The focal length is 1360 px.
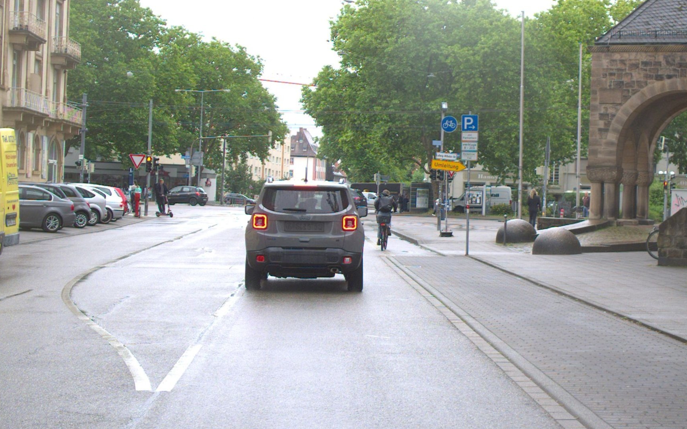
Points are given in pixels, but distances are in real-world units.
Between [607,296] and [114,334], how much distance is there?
858 cm

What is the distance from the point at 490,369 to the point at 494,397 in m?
1.54

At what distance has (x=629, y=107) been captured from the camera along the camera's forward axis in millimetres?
47397

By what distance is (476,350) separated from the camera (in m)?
13.1

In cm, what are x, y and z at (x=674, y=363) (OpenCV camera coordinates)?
(303, 135, 1245)

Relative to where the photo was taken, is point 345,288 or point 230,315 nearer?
point 230,315

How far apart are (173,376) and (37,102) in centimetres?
5289

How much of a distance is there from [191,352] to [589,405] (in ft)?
13.5

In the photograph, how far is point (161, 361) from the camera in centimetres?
1187

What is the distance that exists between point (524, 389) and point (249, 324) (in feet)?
16.9

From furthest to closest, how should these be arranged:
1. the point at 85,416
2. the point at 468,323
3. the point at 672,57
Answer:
the point at 672,57
the point at 468,323
the point at 85,416

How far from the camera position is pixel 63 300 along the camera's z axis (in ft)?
58.3

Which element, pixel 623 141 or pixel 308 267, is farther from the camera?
pixel 623 141

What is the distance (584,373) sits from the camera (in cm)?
1140

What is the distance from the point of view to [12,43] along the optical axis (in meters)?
61.3

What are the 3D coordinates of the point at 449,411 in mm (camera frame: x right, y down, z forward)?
(728, 1355, 9428)

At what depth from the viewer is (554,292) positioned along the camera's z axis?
21477 millimetres

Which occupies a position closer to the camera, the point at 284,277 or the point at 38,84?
the point at 284,277

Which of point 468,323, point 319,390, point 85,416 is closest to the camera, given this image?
point 85,416

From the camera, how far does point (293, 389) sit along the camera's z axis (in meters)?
10.3

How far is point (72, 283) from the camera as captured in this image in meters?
21.2

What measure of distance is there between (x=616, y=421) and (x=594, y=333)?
5860 mm

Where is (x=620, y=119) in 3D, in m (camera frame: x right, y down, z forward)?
(9.65, -3.28, 47.54)
